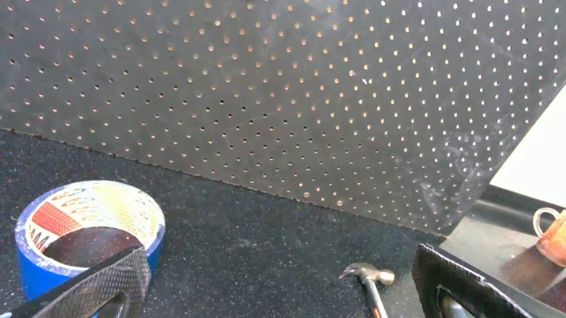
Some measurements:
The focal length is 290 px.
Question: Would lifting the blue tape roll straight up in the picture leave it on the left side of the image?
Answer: yes

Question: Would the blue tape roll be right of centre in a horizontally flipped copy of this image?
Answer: yes

